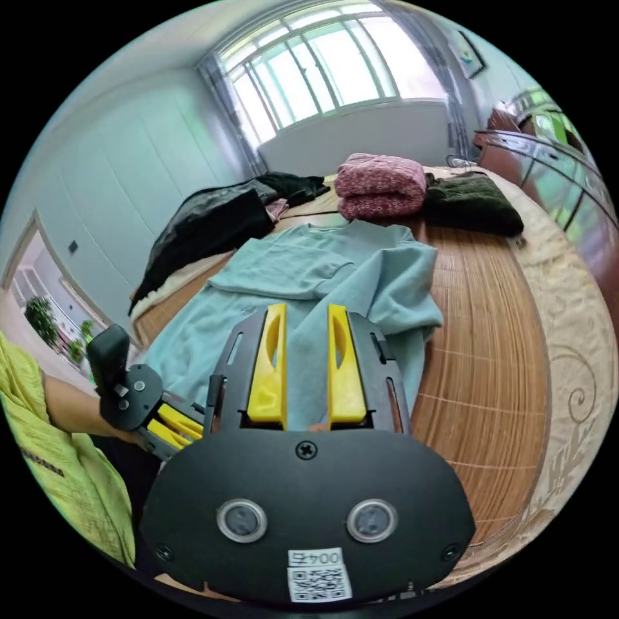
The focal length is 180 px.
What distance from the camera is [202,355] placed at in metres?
0.34

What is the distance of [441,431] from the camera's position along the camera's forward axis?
0.15 meters

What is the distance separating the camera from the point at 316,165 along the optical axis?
72.32 inches

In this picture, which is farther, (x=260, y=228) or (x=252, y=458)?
(x=260, y=228)

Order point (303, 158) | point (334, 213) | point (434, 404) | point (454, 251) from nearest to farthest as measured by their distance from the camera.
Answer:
1. point (434, 404)
2. point (454, 251)
3. point (334, 213)
4. point (303, 158)

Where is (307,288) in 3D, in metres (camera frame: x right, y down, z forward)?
(-0.001, -0.048, 0.343)

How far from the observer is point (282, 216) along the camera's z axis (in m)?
0.80

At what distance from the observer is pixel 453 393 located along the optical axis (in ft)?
0.55

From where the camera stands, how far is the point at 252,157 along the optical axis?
1.91 metres

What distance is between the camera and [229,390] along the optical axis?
2.62 inches

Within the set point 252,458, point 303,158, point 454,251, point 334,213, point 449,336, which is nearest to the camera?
point 252,458

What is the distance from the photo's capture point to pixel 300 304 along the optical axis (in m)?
0.35

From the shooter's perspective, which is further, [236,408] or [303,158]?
[303,158]

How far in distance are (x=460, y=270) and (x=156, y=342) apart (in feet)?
2.60

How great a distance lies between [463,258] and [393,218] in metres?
0.27

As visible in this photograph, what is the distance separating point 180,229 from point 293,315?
875mm

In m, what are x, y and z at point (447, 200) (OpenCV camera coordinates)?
(0.374, -0.302, 0.340)

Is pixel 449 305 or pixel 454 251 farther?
pixel 454 251

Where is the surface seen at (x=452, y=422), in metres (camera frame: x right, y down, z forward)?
(0.171, 0.129, 0.148)

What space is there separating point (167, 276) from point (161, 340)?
0.55 metres

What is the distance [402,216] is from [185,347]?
0.72 meters

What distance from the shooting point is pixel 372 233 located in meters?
0.44

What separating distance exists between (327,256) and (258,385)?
37.9cm
